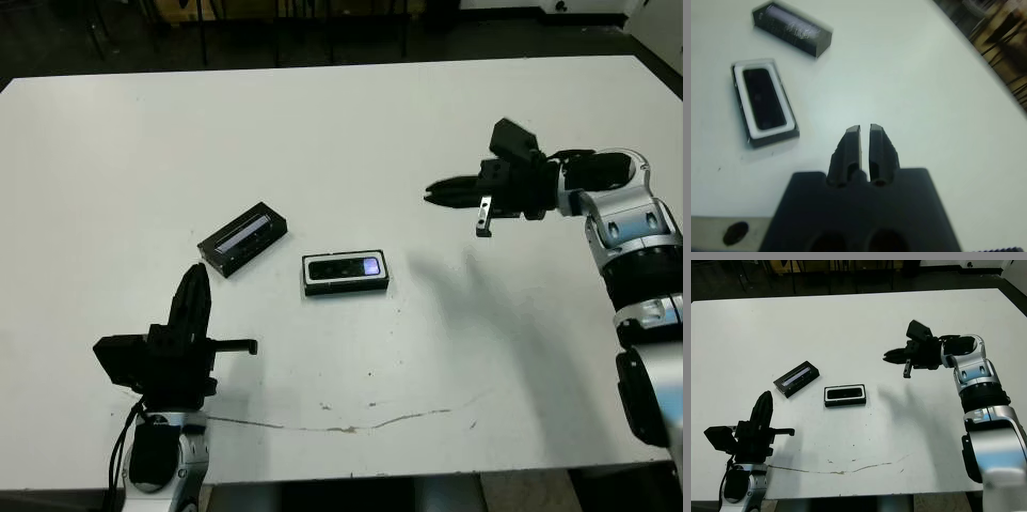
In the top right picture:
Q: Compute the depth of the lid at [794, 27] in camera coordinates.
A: It's roughly 23.7 centimeters from the lens.
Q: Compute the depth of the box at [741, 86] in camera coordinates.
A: It's roughly 17.4 centimeters from the lens.
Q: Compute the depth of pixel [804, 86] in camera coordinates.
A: It's roughly 22.8 centimeters from the lens.
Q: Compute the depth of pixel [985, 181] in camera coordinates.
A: It's roughly 26.0 centimeters from the lens.
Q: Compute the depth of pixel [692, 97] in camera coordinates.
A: It's roughly 17.2 centimeters from the lens.
